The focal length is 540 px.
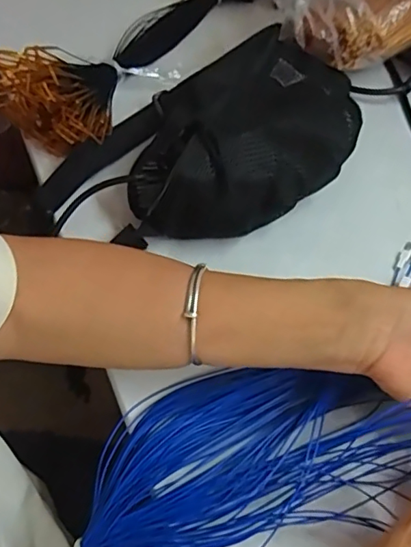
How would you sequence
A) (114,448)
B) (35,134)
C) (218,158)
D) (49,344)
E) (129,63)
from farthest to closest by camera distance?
(129,63)
(35,134)
(218,158)
(114,448)
(49,344)

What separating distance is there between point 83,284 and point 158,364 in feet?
0.223

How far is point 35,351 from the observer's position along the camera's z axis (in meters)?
0.339

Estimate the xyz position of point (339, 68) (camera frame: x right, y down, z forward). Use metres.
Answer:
(0.130, -0.198, 0.549)

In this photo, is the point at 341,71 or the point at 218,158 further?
the point at 341,71

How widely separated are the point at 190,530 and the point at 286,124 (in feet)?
1.021

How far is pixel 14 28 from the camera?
0.651 metres

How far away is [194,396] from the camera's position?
14.58 inches

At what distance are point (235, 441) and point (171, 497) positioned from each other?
0.186ft

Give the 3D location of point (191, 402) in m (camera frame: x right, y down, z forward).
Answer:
(-0.010, 0.090, 0.368)

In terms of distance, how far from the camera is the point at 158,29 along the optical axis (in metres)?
0.607

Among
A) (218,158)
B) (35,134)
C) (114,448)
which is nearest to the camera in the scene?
(114,448)

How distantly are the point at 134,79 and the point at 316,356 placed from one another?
37.0 centimetres

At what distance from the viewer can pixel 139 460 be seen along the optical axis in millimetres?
346

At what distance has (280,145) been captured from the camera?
0.427m

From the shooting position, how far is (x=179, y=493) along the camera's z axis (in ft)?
1.087

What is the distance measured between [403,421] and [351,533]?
0.256ft

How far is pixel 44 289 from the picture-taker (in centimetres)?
32.0

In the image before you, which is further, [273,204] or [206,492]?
[273,204]

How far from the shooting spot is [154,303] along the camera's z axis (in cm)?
31.6

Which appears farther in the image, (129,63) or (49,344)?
(129,63)

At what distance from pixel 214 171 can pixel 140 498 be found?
0.779 feet

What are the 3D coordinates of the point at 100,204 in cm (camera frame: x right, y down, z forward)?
(-9.5, -6.1, 48.4)
